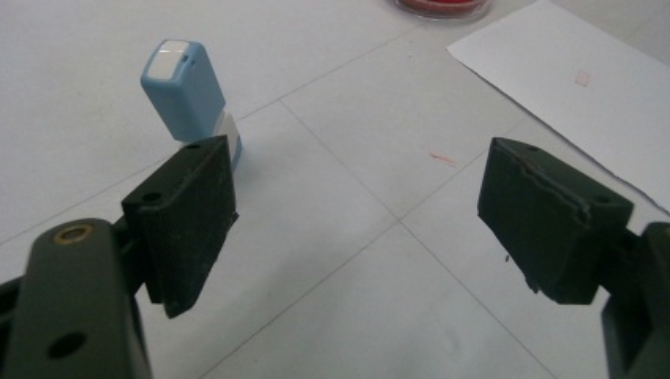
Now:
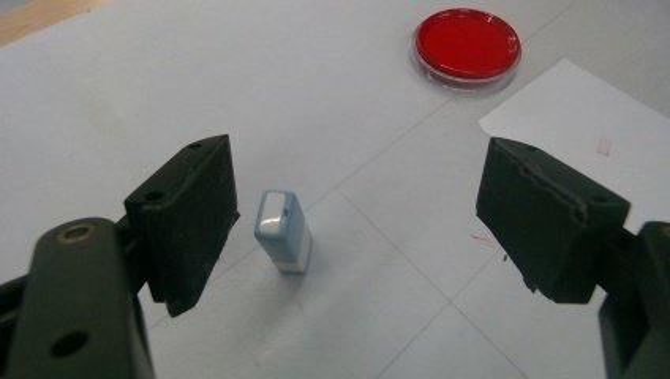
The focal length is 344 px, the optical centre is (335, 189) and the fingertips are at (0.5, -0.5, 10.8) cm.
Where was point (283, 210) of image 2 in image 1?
[180, 57]
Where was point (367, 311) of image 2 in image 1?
[297, 227]
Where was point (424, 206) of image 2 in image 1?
[378, 122]
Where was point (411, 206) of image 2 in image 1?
[364, 121]
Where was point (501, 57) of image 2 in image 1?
out of view
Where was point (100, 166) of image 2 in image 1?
out of view
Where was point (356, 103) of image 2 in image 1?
[314, 22]
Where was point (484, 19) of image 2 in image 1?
out of view
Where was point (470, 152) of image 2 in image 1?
[435, 75]
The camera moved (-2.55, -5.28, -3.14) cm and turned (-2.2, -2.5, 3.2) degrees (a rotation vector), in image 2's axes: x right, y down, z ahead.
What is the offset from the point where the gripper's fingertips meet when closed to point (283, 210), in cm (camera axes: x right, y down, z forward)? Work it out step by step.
Match in image 1: (180, 57)
Lens distortion: small
Without the rotation = (180, 57) rotated by (2.2, 2.5, -3.2) degrees = (188, 53)
Shift in y = 53 - 210 = -157 px
Pixels from centre = 53 - 189 = -136 px
Depth = (focal length * move down - pixels from centre * move ahead) / shift = (344 * (-5.28) - (-136) * (-3.14)) / (-157) = (-1816.32 - 427.04) / (-157) = -2243.36 / (-157) = 14.3 cm
Right of the camera = (x - centre x) * depth / focal length = (283 - 335) * 14.3 / 344 = -2.2 cm
Down from the camera = (y - centre y) * depth / focal length = (210 - 189) * 14.3 / 344 = 0.9 cm
Offset = (right, down, depth) - fingertips = (-2.2, 0.9, 14.3) - (0.5, -0.5, 10.8) = (-2.7, 1.4, 3.5) cm
Would closing now pinch that exact spot? no
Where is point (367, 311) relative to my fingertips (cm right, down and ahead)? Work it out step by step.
Match in image 1: (297, 227)
Lens distortion: small
Without the rotation = (297, 227) rotated by (2.2, 2.5, -3.2) degrees = (314, 215)
Shift in y = 215 - 311 = -96 px
Pixels from centre = 215 - 189 = 26 px
Depth = (focal length * move down - pixels from centre * move ahead) / shift = (344 * (-5.28) - 26 * (-3.14)) / (-96) = (-1816.32 - (-81.64)) / (-96) = -1734.68 / (-96) = 18.1 cm
Right of the camera = (x - centre x) * depth / focal length = (367 - 335) * 18.1 / 344 = 1.7 cm
Down from the camera = (y - centre y) * depth / focal length = (311 - 189) * 18.1 / 344 = 6.4 cm
Offset = (right, down, depth) - fingertips = (1.7, 6.4, 18.1) - (0.5, -0.5, 10.8) = (1.2, 6.9, 7.3) cm
Would closing now pinch that exact spot? no
